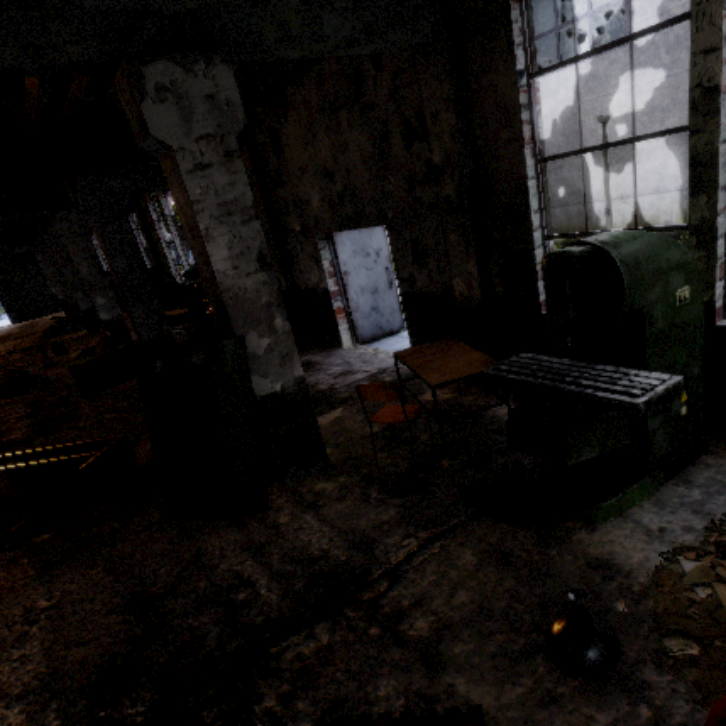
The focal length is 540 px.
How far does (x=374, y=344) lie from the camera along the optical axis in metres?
11.2

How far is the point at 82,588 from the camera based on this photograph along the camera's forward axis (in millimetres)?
4805

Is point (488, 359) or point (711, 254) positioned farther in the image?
point (488, 359)

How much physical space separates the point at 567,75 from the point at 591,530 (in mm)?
15983

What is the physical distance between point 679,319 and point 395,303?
7.64 m

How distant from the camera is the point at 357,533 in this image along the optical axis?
457cm

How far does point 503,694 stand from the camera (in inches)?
107

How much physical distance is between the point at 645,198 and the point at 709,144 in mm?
12285

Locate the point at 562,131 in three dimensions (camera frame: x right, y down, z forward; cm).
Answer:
(606, -683, 1674)

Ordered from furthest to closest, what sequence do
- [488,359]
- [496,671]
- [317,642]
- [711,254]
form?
[488,359] → [711,254] → [317,642] → [496,671]

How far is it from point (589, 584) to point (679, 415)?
70.0 inches

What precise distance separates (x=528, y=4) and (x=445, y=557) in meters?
5.29

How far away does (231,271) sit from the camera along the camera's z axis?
517cm

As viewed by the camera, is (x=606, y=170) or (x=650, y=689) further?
(x=606, y=170)

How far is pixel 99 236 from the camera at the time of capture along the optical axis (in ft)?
33.5

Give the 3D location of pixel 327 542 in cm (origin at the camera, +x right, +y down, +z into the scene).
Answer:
(-29, 156, 456)

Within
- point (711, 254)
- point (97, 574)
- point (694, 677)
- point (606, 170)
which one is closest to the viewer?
point (694, 677)

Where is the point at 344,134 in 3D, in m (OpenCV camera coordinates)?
(-0.22, -3.33, 8.59)

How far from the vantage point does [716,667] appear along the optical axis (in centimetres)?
253

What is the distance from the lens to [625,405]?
3380 millimetres

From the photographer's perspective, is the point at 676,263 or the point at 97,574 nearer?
the point at 676,263

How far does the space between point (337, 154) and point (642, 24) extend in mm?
10251

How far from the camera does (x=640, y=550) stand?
3510mm
